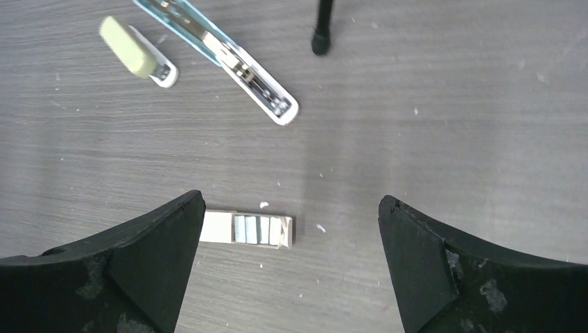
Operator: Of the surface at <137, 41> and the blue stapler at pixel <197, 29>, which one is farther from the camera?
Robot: The surface at <137, 41> is further away.
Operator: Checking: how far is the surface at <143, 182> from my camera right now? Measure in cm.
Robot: About 36.4 centimeters from the camera.
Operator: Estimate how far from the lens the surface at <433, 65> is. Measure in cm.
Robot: The surface at <433, 65> sits about 26.2 centimeters away.
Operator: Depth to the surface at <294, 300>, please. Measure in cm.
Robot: Maybe 29.4 centimeters.
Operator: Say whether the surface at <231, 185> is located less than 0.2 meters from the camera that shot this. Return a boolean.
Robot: false
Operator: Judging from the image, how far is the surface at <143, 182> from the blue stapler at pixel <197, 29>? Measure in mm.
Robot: They're about 196 millimeters apart.
